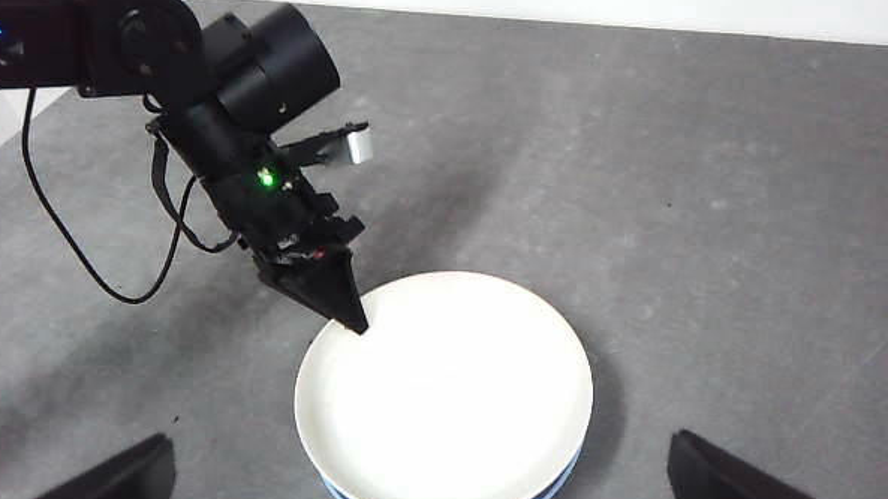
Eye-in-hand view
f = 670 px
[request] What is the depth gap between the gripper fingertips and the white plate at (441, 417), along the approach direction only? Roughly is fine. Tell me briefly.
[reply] About 31 centimeters.
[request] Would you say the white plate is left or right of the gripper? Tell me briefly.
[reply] Should be right.
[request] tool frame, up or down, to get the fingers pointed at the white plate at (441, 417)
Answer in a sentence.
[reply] Move the gripper down.
